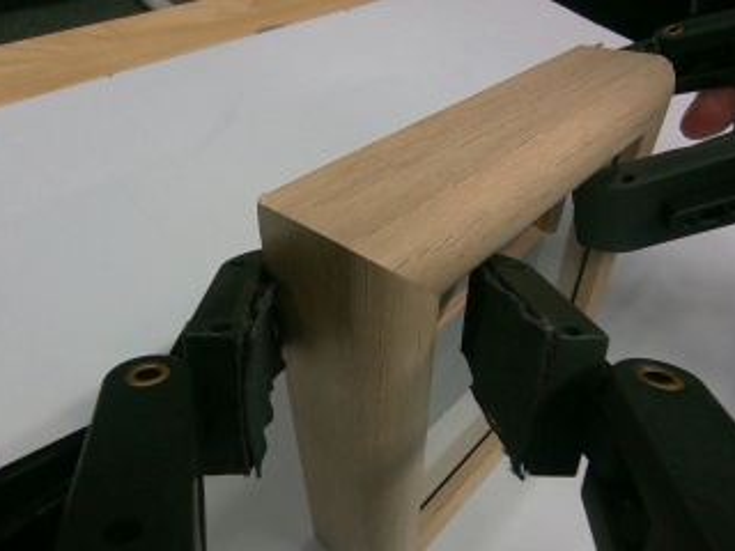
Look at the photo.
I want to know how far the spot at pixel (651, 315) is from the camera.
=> That's 253 mm.
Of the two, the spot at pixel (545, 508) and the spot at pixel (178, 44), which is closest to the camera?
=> The nearer one is the spot at pixel (545, 508).
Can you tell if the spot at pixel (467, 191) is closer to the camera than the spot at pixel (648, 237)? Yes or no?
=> Yes.
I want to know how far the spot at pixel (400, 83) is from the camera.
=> I'd say 335 mm.
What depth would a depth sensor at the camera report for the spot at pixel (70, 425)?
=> Depth: 157 mm.
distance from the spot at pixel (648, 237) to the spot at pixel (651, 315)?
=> They're about 150 mm apart.
